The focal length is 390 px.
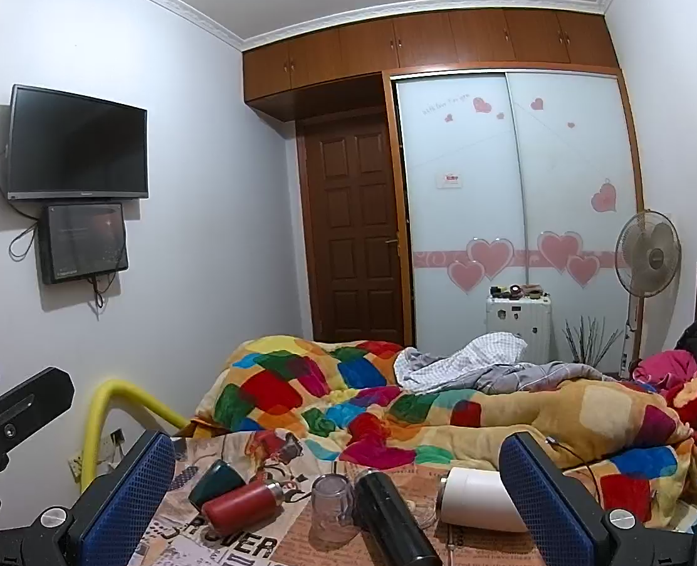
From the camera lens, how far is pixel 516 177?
2.116 meters

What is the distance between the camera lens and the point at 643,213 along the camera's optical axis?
1.454 meters

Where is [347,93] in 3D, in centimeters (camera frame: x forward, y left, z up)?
(259.5, -0.4, 138.7)

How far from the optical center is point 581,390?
73.9 centimetres

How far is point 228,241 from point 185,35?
137.6cm

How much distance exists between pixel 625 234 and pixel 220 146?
2339 mm

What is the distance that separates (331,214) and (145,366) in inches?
77.83

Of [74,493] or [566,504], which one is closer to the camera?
[566,504]

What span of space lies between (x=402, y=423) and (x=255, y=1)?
7.999ft

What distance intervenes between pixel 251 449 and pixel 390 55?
7.802 feet

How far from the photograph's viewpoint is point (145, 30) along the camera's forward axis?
1.534 meters

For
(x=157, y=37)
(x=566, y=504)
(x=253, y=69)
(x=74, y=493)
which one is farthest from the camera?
(x=253, y=69)

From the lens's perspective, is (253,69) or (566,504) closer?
(566,504)

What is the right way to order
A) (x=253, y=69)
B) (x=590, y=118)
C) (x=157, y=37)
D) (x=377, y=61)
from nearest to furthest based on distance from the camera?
(x=157, y=37) < (x=590, y=118) < (x=377, y=61) < (x=253, y=69)

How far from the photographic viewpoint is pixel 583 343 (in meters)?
2.031

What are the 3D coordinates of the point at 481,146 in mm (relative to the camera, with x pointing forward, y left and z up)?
(2165, -802, 844)

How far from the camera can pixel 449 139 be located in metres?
2.220

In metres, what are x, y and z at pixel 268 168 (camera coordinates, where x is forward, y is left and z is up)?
(2.892, 0.610, 0.898)

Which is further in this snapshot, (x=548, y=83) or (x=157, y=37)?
(x=548, y=83)

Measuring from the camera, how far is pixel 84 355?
126.9 cm

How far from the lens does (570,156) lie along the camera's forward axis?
198.1 centimetres

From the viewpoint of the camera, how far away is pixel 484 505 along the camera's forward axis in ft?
1.385

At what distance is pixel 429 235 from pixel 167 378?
66.90 inches
